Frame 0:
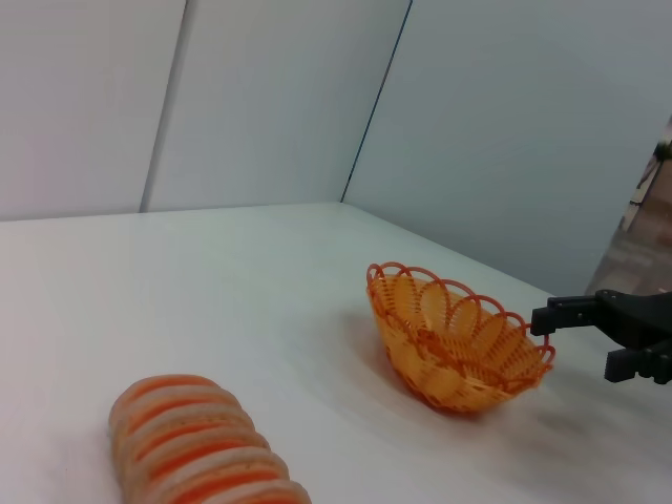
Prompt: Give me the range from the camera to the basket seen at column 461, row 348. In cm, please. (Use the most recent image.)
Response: About 50.1 cm.

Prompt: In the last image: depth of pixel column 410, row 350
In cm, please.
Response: About 41.5 cm.

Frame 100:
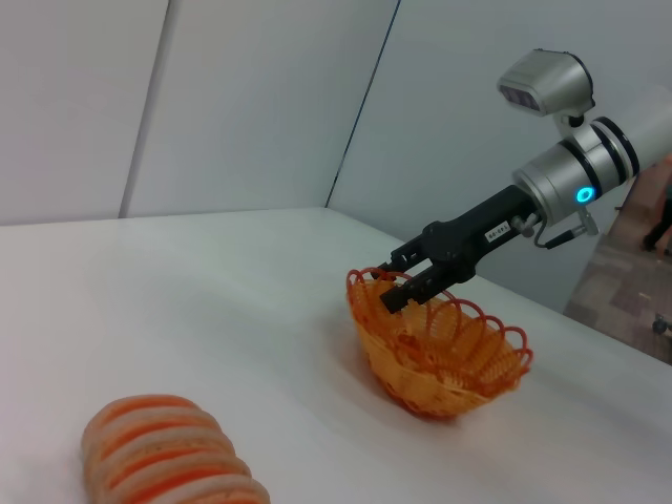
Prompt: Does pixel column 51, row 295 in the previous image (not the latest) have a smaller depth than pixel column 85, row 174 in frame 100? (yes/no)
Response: Yes.

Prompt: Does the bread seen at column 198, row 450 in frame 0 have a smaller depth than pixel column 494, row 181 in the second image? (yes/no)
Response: Yes.

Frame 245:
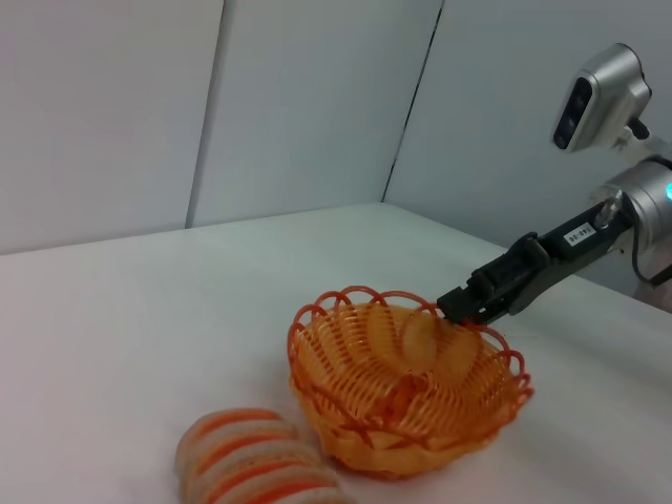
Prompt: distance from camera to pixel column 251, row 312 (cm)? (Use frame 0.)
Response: About 47.6 cm.

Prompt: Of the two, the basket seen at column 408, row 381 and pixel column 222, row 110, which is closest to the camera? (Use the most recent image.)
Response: The basket seen at column 408, row 381.

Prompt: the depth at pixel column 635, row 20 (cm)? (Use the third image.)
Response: About 75.8 cm.

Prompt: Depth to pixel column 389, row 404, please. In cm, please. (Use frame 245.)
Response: About 36.3 cm.

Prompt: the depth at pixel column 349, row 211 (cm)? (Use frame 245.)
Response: About 84.1 cm.

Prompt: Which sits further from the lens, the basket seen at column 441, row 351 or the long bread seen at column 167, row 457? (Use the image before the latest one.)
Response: The basket.

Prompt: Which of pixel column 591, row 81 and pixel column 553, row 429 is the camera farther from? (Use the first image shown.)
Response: Pixel column 591, row 81.

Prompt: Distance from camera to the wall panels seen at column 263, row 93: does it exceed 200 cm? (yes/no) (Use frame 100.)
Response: No.

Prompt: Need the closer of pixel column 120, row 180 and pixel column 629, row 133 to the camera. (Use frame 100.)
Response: Pixel column 629, row 133.

